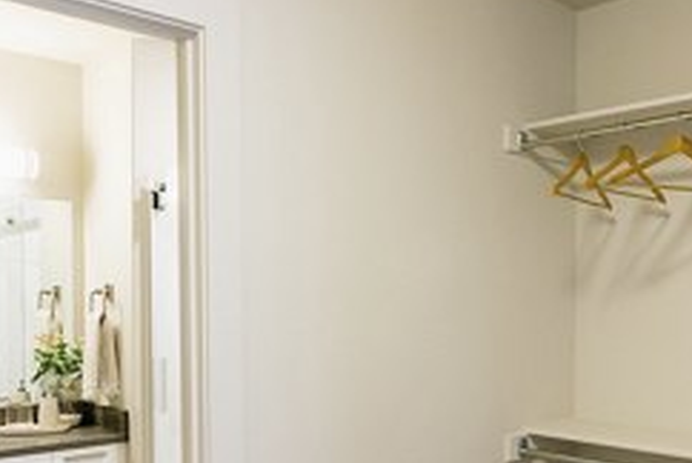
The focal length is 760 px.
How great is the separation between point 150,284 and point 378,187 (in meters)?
1.50

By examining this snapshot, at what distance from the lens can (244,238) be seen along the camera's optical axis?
189cm

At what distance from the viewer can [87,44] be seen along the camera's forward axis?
3.77 meters

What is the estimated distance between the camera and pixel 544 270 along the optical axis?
8.12 ft

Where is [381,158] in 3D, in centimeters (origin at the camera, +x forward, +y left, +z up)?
(214, -11, 19)

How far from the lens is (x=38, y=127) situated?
155 inches

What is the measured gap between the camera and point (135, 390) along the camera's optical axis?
344cm

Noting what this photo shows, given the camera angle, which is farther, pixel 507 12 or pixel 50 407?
pixel 50 407

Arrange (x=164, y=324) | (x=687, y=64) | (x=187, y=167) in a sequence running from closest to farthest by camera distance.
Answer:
(x=187, y=167) → (x=687, y=64) → (x=164, y=324)

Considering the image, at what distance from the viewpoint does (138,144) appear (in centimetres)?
346

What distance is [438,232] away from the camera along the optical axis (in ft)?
7.36

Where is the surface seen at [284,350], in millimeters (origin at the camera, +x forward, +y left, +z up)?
(1931, 134, -292)

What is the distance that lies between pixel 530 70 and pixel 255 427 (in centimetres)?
142

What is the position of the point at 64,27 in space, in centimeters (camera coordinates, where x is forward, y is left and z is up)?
(354, 105, 78)

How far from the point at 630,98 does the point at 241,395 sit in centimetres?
154

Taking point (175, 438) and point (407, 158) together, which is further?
point (175, 438)

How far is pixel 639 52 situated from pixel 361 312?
126 centimetres

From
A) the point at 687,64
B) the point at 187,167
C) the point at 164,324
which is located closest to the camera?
the point at 187,167

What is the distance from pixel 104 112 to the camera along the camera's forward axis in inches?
152

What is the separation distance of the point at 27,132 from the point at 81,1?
2.33m

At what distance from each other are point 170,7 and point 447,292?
1.00 metres

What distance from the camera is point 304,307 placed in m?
1.97
